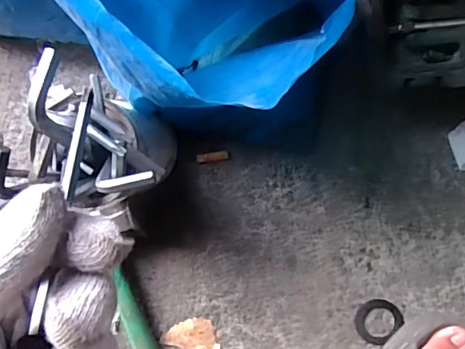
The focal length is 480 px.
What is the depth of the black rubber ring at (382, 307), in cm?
56.6
